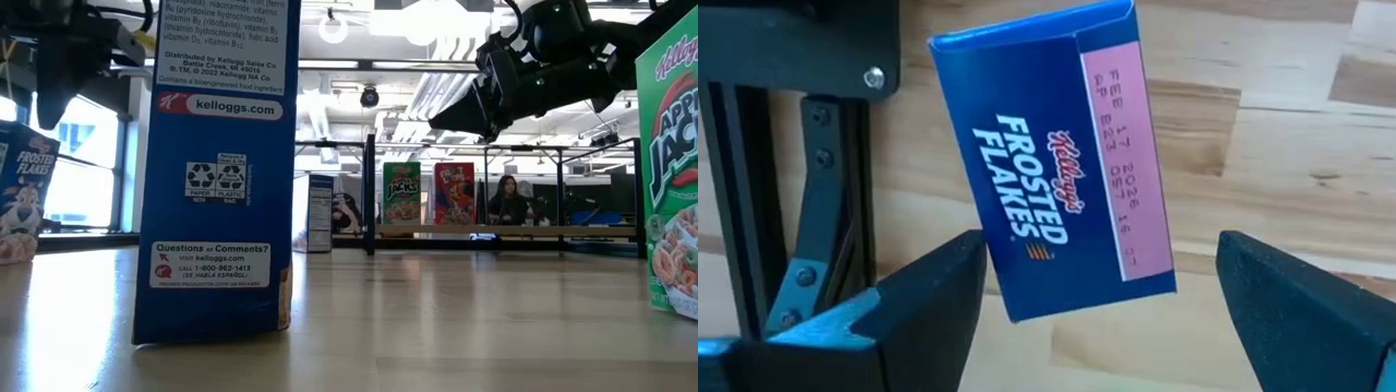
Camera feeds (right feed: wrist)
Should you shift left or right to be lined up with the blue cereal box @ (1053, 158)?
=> left
